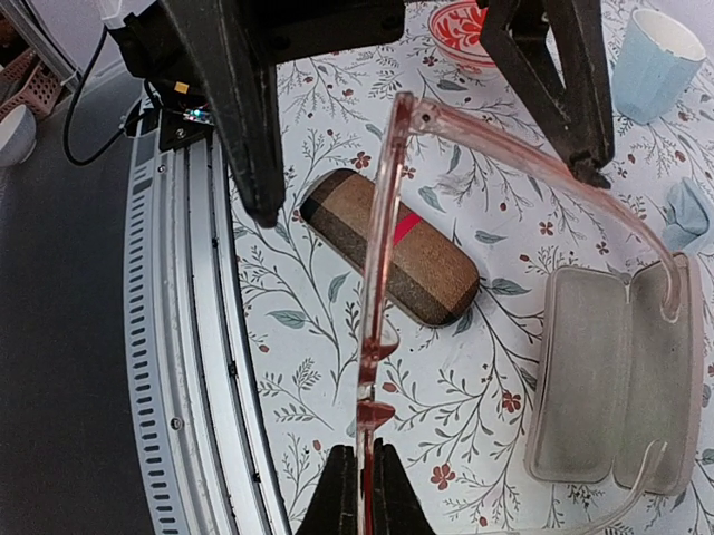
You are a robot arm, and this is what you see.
### Pick the farther one: the spot at pixel <600, 129> or the spot at pixel <200, 169>.
spot at pixel <200, 169>

### i need the depth for the spot at pixel <334, 396>
(Unit: cm) Leave out the unit.
27

### Give me the depth of the spot at pixel <166, 87>. (Unit: cm) Leave out the unit.
38

### The spot at pixel <436, 457> or the spot at pixel <488, 25>: which one is farther away from the camera?
spot at pixel <436, 457>

### Let me know the depth of the spot at pixel <408, 261>. (Unit: cm) Leave out the unit.
26

